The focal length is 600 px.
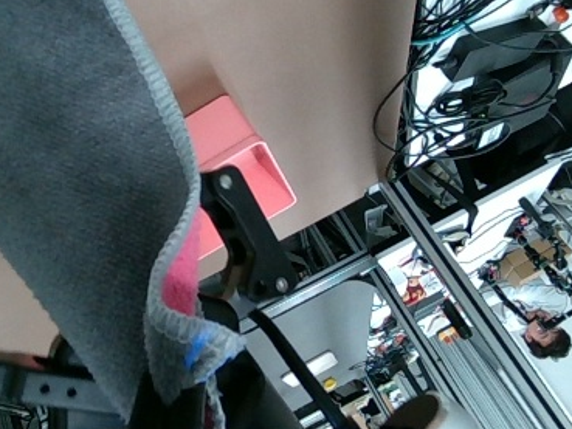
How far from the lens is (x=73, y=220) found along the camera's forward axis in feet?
0.578

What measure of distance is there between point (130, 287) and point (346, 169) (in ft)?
3.816

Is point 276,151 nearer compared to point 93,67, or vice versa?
point 93,67

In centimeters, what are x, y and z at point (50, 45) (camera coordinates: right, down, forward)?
(-7.1, -5.1, 17.1)

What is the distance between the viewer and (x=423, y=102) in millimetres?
1219

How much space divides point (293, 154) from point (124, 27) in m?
0.969

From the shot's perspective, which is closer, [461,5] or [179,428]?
[179,428]

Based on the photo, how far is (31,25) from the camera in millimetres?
170

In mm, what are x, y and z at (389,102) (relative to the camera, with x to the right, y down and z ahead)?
(192, -211, 1152)

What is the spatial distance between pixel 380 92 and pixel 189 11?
1.634 feet

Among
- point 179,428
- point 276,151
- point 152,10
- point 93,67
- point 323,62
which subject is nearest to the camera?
point 179,428

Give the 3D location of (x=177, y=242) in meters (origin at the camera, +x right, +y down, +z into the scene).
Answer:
(-0.027, 0.007, 0.150)

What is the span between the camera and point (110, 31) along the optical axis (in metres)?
0.170

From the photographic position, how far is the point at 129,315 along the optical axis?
0.177 metres

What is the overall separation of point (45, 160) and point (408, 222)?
1.398 metres

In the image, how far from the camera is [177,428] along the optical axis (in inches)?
5.18

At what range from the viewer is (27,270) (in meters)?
0.185

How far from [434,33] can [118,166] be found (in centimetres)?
92.3

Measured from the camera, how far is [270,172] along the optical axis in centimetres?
97.9

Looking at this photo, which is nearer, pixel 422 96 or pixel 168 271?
pixel 168 271

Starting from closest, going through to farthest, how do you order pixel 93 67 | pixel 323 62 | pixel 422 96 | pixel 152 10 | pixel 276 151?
1. pixel 93 67
2. pixel 152 10
3. pixel 323 62
4. pixel 276 151
5. pixel 422 96

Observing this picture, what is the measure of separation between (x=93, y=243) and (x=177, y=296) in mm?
43

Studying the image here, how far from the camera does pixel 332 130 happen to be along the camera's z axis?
1.133m
